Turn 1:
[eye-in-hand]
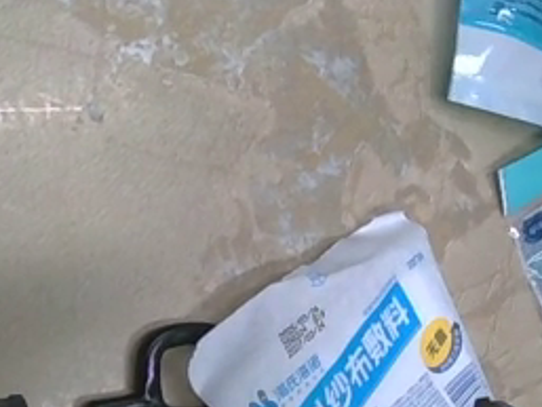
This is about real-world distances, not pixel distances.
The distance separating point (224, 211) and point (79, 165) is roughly 5 centimetres.
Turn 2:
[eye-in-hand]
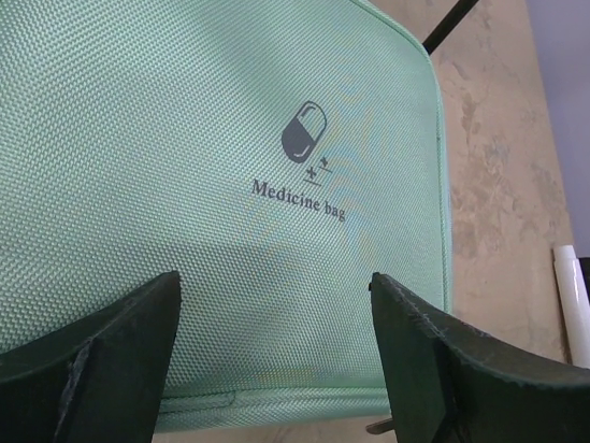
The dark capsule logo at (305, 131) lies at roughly 20 centimetres from the camera.
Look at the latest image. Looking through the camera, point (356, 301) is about 20 centimetres away.
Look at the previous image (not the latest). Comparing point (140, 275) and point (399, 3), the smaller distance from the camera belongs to point (140, 275).
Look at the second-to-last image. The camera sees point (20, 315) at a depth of 20 centimetres.
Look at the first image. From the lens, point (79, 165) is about 22 centimetres away.
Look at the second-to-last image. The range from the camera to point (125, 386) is 22 centimetres.
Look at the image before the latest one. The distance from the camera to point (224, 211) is 24 centimetres.
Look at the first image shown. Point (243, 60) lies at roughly 25 centimetres from the camera.
